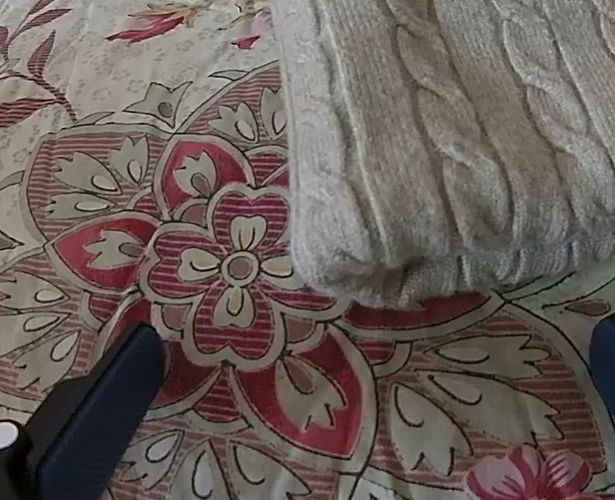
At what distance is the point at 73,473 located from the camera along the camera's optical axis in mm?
75

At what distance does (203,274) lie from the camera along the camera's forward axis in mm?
129

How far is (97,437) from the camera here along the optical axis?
0.085 m

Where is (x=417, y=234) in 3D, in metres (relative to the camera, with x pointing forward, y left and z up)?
(0.091, -0.020, 0.003)

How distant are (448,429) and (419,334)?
0.023 m

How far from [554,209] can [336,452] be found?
6.7 centimetres

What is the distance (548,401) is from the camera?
3.88 inches

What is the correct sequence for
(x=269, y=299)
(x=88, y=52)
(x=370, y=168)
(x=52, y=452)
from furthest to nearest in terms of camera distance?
1. (x=88, y=52)
2. (x=269, y=299)
3. (x=370, y=168)
4. (x=52, y=452)

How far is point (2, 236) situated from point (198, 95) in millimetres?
82

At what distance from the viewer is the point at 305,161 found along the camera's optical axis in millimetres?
101

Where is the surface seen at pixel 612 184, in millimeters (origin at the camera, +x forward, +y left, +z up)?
(90, -61, 12)

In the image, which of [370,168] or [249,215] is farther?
[249,215]

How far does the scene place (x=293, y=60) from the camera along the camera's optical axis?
0.113 meters

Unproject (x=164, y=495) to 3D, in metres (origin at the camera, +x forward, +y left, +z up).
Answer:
(0.101, 0.033, -0.054)

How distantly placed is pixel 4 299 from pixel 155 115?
0.258 feet

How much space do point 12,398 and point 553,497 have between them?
0.429 feet

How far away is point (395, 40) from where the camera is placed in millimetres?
104

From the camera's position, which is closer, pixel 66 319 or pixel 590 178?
pixel 590 178

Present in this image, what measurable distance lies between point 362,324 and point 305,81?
0.056 metres

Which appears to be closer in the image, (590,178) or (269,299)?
(590,178)

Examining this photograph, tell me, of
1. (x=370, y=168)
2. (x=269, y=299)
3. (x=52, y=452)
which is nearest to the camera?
(x=52, y=452)

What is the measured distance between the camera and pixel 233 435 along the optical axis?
107 mm

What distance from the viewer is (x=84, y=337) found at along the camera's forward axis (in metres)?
0.124
